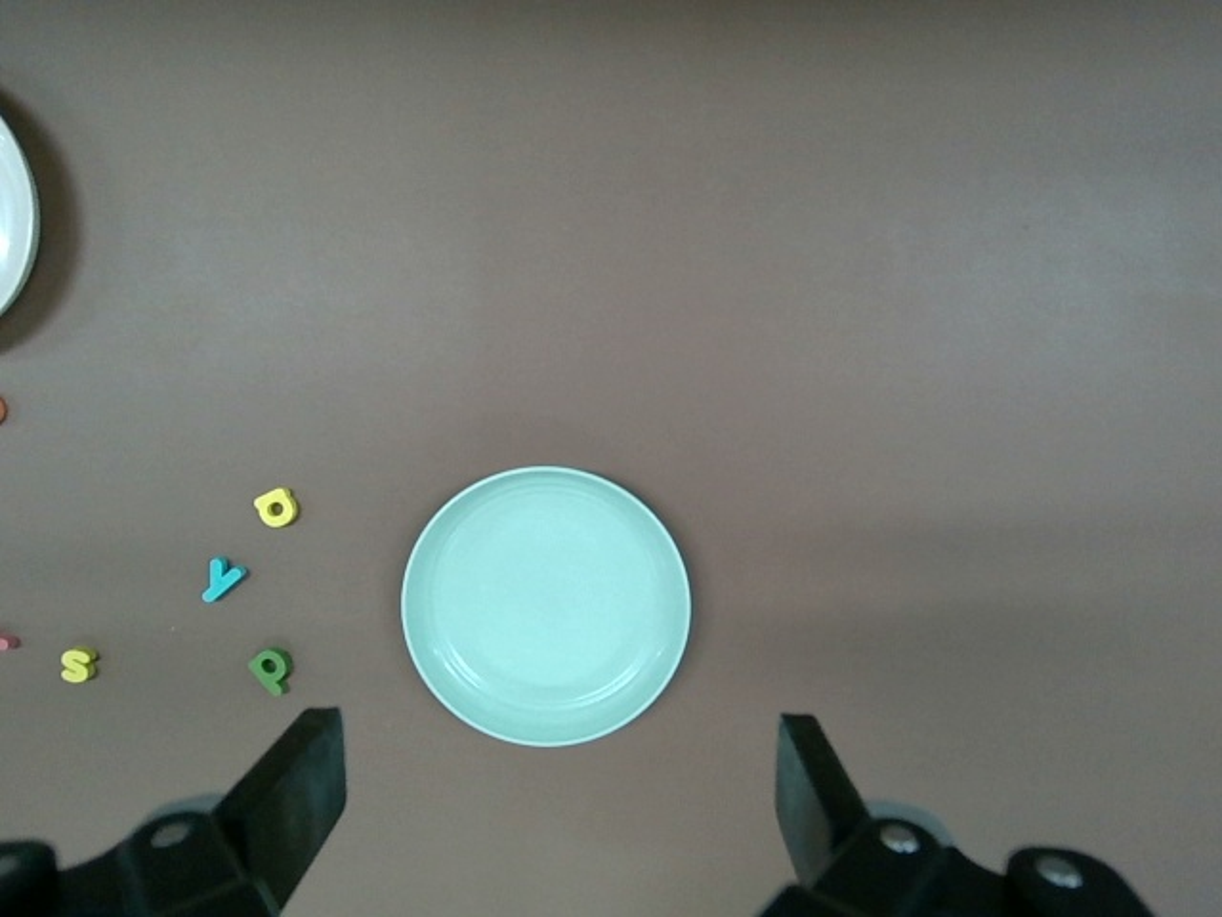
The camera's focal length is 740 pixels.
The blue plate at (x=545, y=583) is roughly 19.6 cm across.
